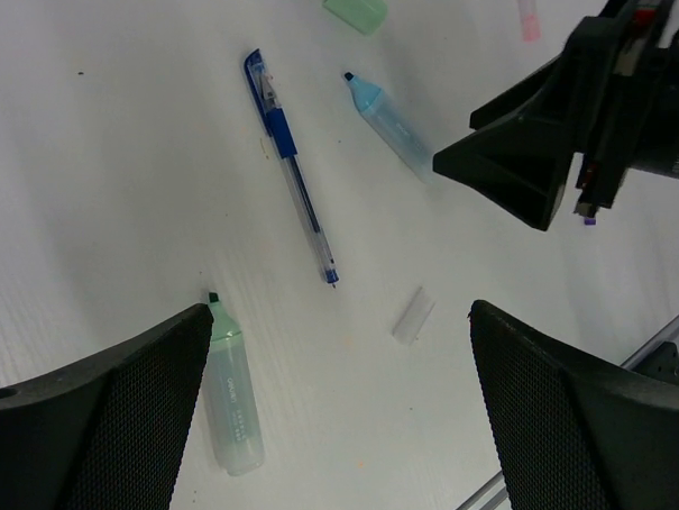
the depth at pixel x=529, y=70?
16.0 inches
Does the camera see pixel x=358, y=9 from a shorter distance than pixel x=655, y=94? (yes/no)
no
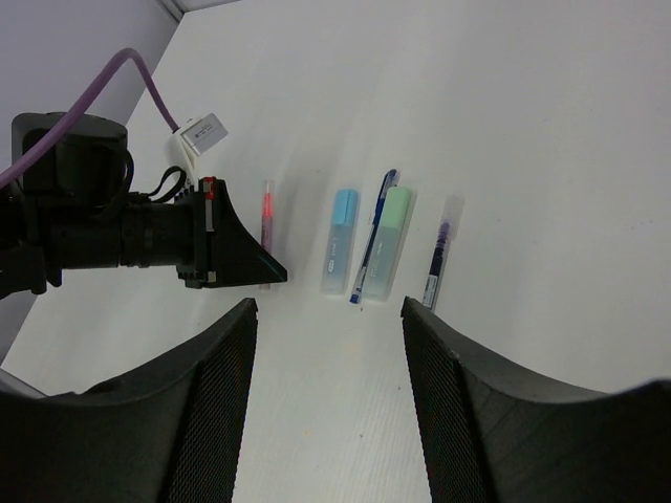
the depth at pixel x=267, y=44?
25.0 inches
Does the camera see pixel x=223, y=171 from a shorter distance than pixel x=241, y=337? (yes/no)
no
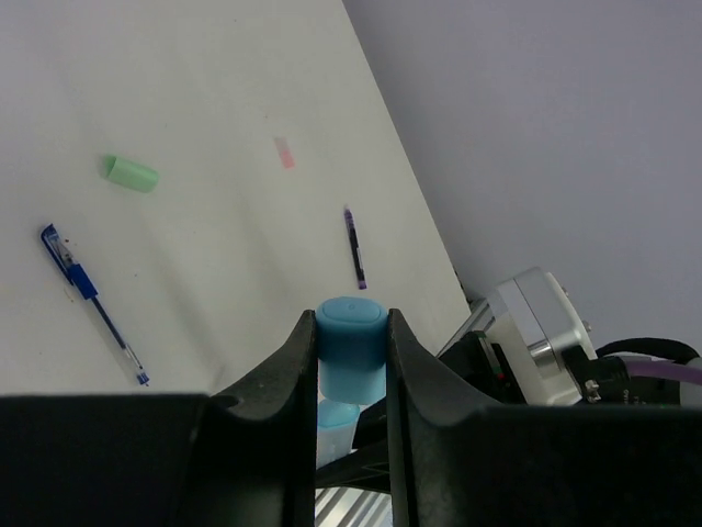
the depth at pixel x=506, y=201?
30.4 inches
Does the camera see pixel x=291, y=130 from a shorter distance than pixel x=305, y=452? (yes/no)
no
